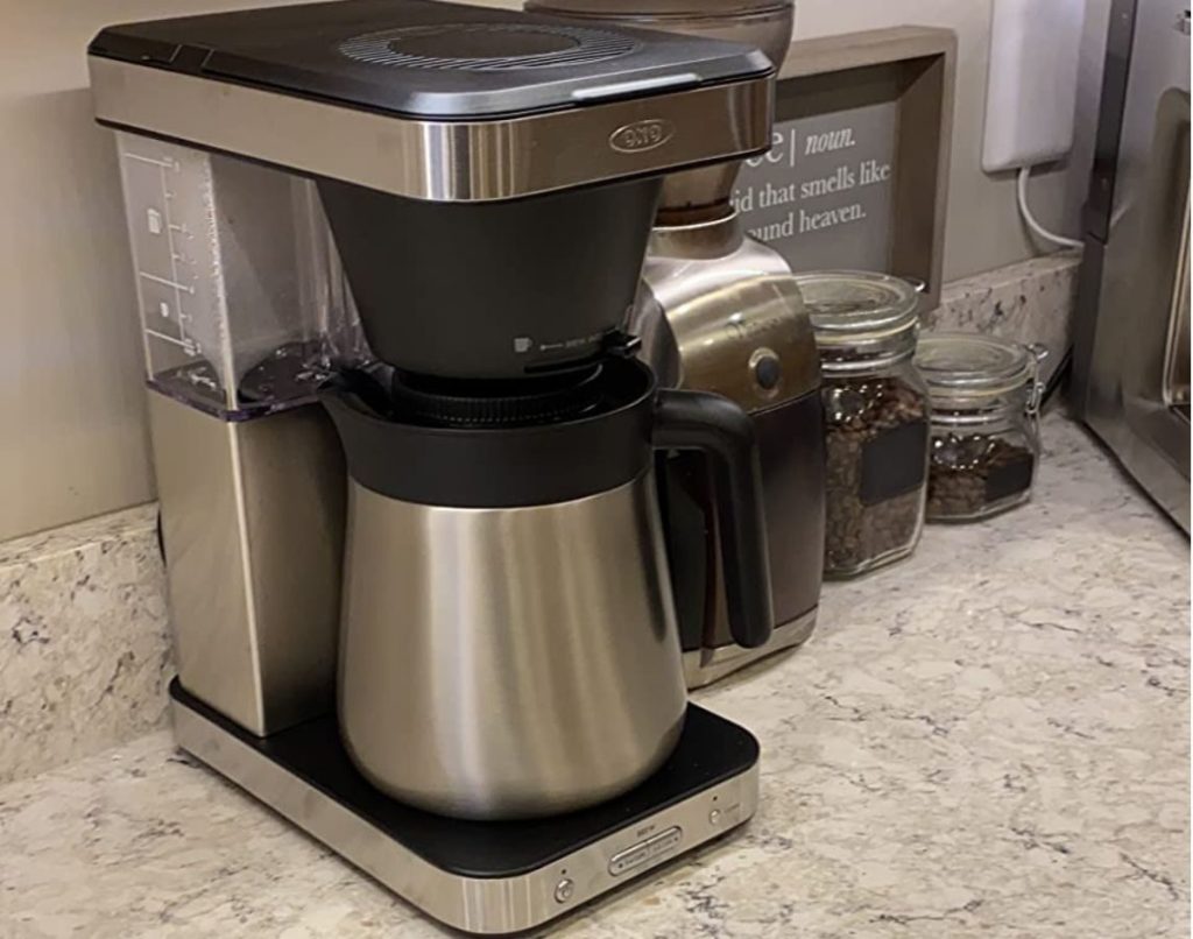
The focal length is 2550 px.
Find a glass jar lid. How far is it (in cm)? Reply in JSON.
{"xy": [858, 305], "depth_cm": 145.6}
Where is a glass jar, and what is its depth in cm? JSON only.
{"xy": [870, 416], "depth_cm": 142.9}
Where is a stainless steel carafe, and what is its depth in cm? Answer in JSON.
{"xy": [528, 586], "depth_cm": 114.7}
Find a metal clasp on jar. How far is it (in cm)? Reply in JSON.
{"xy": [1036, 380], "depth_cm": 156.7}
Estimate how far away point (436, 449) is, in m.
1.131
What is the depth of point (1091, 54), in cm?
167.9
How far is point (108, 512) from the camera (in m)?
1.309
